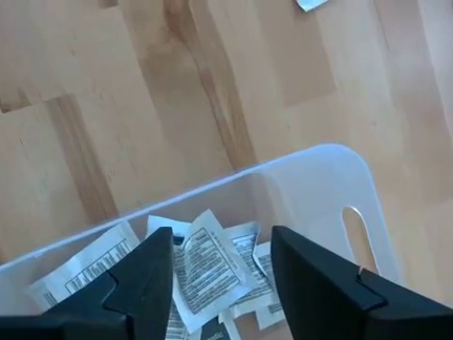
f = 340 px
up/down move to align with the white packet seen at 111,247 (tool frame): Down: 4.8 centimetres.
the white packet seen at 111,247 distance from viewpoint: 20.2 centimetres.
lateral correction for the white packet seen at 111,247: Left: 6.1 centimetres.
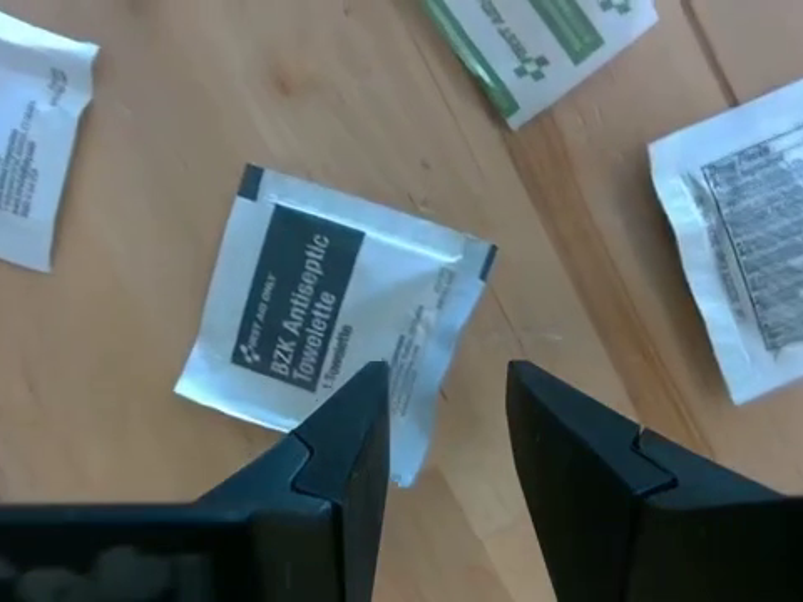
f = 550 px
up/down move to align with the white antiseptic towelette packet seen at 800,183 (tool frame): Up: 3.9 centimetres.
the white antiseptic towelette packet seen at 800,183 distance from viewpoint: 10.8 centimetres.
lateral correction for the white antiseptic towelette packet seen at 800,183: Right: 6.8 centimetres.
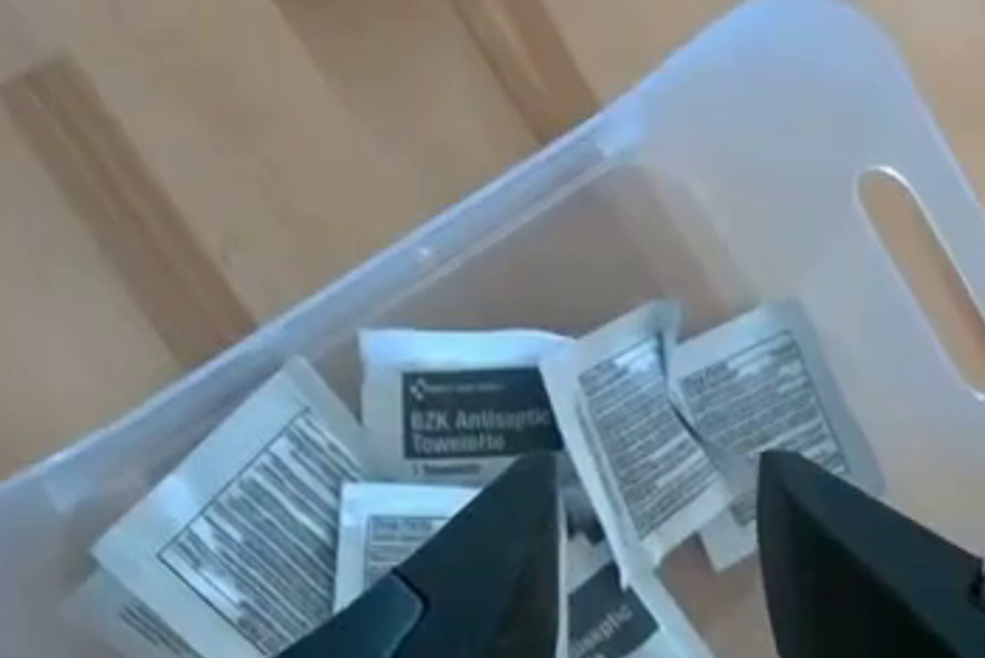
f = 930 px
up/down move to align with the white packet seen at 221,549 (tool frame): Down: 4.8 centimetres.
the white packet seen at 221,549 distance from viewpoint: 18.6 centimetres.
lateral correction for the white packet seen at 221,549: Left: 8.6 centimetres.
